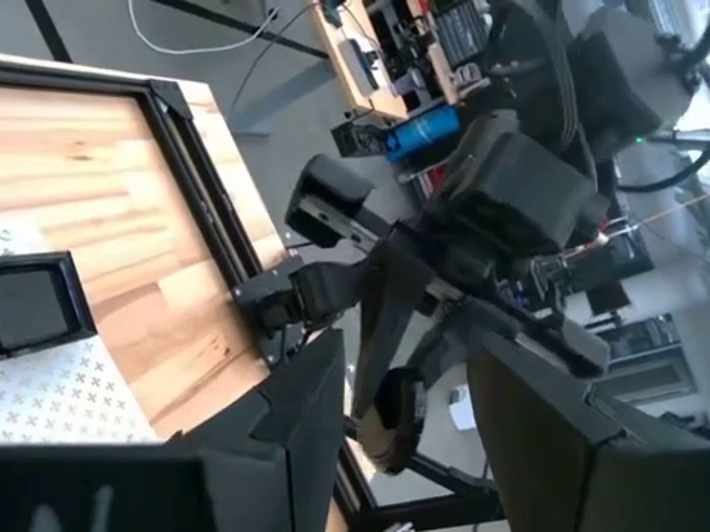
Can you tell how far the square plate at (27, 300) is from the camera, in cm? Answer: Depth: 30.5 cm.
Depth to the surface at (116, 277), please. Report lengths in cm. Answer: Close to 54.6 cm.
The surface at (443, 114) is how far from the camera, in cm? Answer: Its depth is about 397.4 cm.
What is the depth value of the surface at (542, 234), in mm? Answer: Roughly 204 mm from the viewpoint.
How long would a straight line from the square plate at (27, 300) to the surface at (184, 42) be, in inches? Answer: Around 95.6 in, point to point.
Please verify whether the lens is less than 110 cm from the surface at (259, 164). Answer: No
